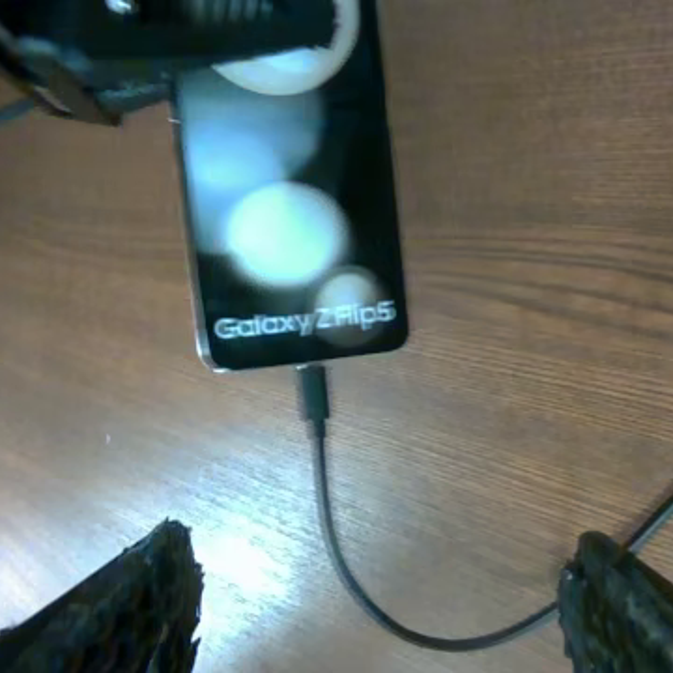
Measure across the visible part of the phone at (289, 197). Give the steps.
True size ≈ 10.0 cm
Endpoints: (276, 55), (305, 362)
Size in pixels = √((305 - 276)² + (362 - 55)²) = 308 px
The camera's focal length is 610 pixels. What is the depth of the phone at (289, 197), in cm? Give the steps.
Depth = focal length · true size / size in pixels = 610 · 10.0 / 308 = 19.8 cm
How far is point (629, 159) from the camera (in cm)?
24.1
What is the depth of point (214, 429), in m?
0.370
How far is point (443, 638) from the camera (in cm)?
27.7
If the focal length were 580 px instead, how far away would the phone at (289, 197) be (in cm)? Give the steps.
Depth = focal length · true size / size in pixels = 580 · 10.0 / 308 = 18.8 cm
